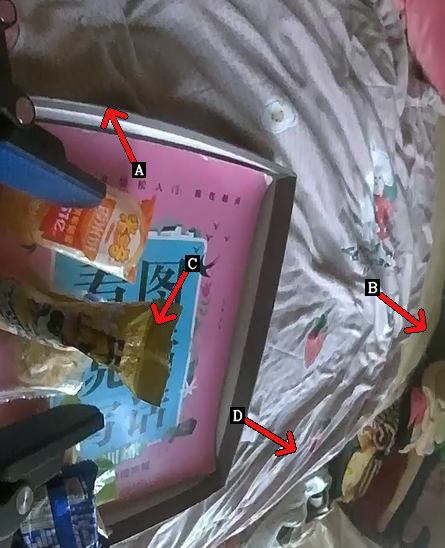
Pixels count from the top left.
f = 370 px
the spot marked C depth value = 12.8 cm
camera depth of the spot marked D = 52.5 cm
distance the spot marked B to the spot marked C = 145.3 cm
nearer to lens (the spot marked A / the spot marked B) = The spot marked A
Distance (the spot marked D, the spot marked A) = 53.3 cm
